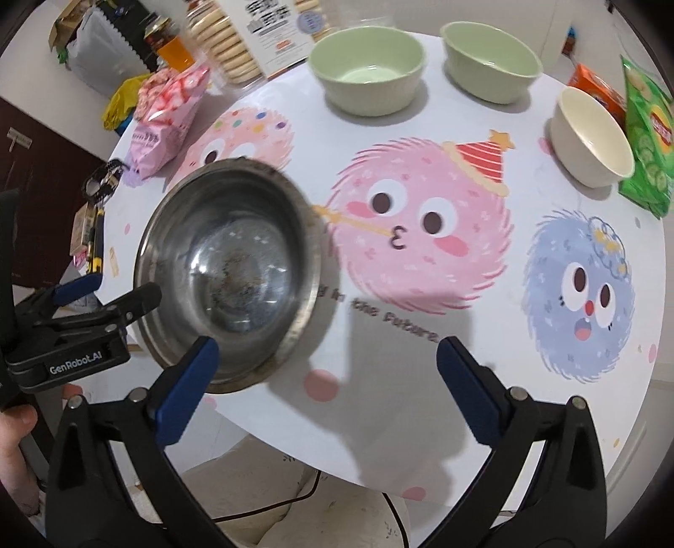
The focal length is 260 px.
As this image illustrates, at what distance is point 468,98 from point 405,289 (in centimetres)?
22.5

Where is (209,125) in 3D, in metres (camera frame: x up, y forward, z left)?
(0.190, 0.289, 0.158)

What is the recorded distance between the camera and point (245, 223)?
231 millimetres

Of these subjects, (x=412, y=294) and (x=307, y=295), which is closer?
(x=307, y=295)

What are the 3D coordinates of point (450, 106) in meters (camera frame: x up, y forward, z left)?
(0.168, 0.213, -0.131)

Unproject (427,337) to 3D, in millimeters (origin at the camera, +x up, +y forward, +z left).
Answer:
(-55, 181, -77)

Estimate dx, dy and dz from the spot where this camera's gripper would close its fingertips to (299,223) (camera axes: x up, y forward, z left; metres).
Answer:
(0.063, 0.036, 0.018)

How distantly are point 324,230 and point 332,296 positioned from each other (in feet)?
0.184

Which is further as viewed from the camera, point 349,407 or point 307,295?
point 349,407

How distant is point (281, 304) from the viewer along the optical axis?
0.209 m

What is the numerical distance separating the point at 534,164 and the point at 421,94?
142mm

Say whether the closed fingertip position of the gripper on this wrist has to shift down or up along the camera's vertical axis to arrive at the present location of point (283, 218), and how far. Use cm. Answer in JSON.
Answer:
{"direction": "up", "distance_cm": 7.2}

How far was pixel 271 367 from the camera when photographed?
0.150m

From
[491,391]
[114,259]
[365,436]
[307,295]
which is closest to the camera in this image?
[491,391]

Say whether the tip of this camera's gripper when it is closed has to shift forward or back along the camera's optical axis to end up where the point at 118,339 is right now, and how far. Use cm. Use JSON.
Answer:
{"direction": "back", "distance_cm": 3.5}

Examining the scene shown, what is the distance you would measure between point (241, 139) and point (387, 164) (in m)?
0.171

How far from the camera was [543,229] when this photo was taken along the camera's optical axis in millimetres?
169

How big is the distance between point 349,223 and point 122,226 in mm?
339

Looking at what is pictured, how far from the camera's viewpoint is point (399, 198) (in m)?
0.207

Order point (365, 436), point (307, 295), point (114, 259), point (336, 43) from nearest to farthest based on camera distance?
point (307, 295) < point (365, 436) < point (336, 43) < point (114, 259)

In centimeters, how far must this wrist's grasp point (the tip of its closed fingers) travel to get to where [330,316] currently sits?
7.3

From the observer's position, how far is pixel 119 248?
0.958 feet

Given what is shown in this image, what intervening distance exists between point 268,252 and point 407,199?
12.8 cm

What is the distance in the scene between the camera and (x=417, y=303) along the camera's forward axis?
18.8 cm

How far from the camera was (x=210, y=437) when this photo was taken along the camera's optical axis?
0.876m

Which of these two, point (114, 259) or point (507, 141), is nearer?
point (507, 141)

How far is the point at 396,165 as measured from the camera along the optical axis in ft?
0.703
